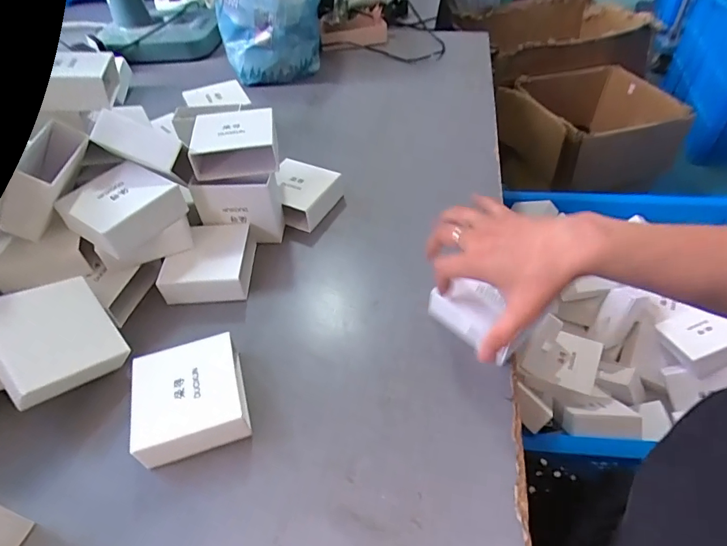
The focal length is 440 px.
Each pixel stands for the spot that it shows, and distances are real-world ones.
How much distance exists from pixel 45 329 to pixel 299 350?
0.746 ft

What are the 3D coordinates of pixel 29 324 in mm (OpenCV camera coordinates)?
(-292, 45, 389)

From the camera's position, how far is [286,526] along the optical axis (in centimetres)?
34.7

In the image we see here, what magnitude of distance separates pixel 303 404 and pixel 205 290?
0.174 metres

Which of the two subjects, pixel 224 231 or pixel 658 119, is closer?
pixel 224 231

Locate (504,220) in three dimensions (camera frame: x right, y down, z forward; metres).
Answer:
(0.121, -0.045, 0.381)

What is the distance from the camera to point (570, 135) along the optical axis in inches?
57.77

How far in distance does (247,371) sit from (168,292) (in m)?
0.135

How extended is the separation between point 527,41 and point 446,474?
1.687 m

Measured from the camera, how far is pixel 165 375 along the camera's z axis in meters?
0.400

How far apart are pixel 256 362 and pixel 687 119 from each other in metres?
1.732

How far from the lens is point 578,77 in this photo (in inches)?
67.90

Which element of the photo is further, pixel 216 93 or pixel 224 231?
pixel 216 93

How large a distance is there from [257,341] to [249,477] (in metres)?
0.136

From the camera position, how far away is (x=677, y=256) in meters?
0.331

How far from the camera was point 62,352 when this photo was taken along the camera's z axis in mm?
395

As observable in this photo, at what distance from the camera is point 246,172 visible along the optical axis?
0.516 meters

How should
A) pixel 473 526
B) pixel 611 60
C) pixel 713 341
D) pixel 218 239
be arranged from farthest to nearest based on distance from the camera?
pixel 611 60
pixel 713 341
pixel 218 239
pixel 473 526

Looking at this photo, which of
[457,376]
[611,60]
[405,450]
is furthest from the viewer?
[611,60]

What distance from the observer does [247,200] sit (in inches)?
20.55

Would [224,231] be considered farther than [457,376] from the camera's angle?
Yes

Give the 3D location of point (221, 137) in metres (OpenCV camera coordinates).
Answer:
(-0.162, -0.155, 0.508)

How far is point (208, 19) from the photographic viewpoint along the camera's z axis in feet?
3.520
